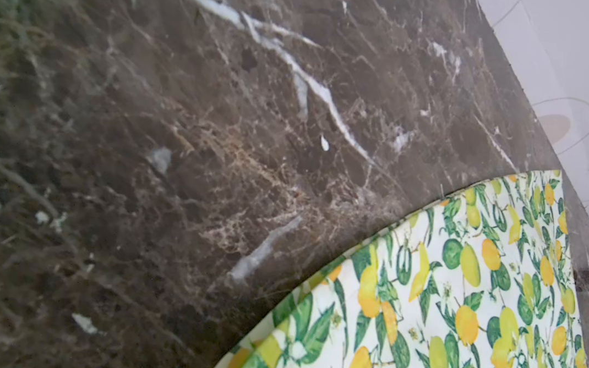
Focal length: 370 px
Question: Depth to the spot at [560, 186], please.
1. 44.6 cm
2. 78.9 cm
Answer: 1. 44.6 cm

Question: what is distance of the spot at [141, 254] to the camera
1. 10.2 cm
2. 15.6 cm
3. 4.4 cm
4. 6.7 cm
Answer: 1. 10.2 cm

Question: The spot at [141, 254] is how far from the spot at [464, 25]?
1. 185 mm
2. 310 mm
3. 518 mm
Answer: 2. 310 mm

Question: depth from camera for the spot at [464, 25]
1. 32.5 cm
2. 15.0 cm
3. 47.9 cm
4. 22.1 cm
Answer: 1. 32.5 cm

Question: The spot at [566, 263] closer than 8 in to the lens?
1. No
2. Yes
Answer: 1. No

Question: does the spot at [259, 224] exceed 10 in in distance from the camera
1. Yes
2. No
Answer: 2. No

